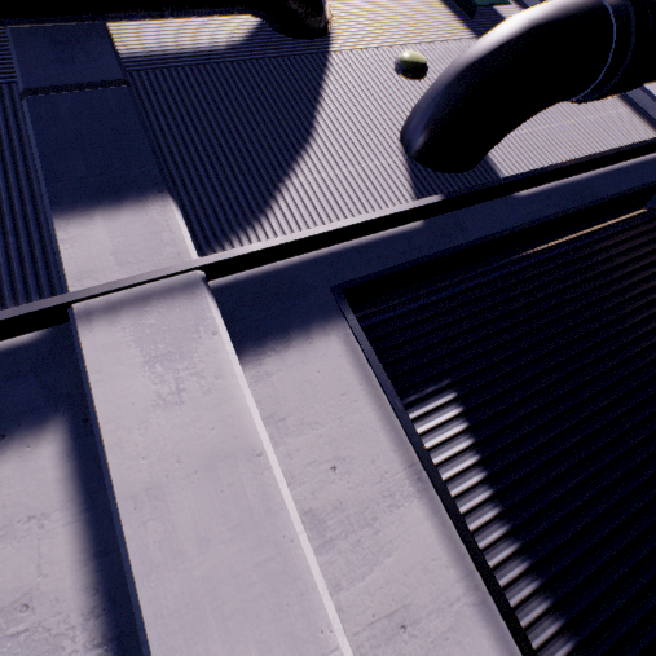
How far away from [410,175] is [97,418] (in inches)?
149

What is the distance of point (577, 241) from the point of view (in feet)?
15.9

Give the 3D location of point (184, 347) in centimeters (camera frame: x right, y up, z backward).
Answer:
(-104, -13, -316)

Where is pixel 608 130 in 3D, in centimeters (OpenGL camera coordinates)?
(406, 287, -552)

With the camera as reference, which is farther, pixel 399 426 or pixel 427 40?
pixel 427 40

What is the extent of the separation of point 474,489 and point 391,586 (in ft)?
3.47

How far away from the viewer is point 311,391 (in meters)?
3.33

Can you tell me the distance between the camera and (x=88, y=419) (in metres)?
3.07

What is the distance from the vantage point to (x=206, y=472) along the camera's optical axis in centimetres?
280

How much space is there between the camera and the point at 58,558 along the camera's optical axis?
2.71 meters

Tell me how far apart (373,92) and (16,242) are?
4261 mm

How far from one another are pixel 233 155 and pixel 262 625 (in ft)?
13.3

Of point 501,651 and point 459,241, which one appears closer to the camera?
point 501,651

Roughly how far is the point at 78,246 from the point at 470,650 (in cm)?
402

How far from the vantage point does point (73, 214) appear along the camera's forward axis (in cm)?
357

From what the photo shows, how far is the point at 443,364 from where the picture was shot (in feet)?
12.7

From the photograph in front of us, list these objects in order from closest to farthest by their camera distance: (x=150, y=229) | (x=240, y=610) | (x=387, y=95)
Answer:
(x=240, y=610) → (x=150, y=229) → (x=387, y=95)

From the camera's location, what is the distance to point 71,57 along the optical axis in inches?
175

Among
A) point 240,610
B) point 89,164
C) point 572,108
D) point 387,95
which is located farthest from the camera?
point 572,108

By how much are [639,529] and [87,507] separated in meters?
4.22

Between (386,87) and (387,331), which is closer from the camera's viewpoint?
(387,331)

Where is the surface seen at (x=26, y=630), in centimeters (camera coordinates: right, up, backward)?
(-166, -167, -255)

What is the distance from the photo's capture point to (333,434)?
320 centimetres
